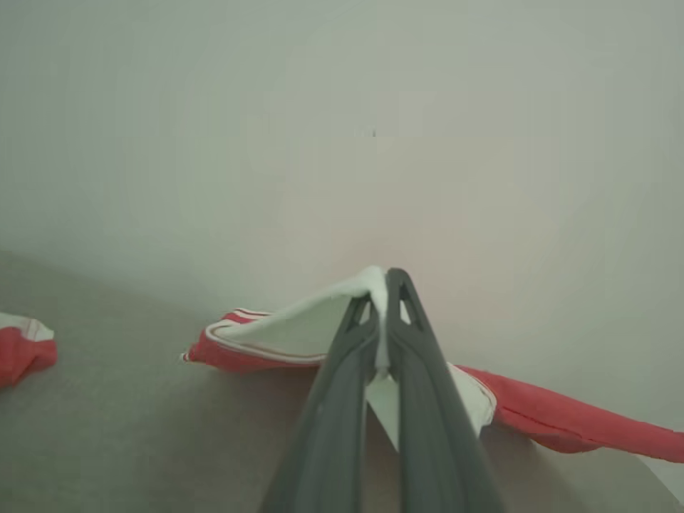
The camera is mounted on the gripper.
more remote of the surface at (618, 92) and the surface at (291, 397) ... The surface at (618, 92)
farthest of the surface at (214, 384) and the pale wall at (377, 107) ... The pale wall at (377, 107)
deeper object, the surface at (225, 245) vs the surface at (194, 490) ... The surface at (225, 245)
the surface at (335, 90) distance to camera ... 17.6 inches
est. distance the surface at (214, 384) to the pale wall at (377, 107) ... 14.8 inches
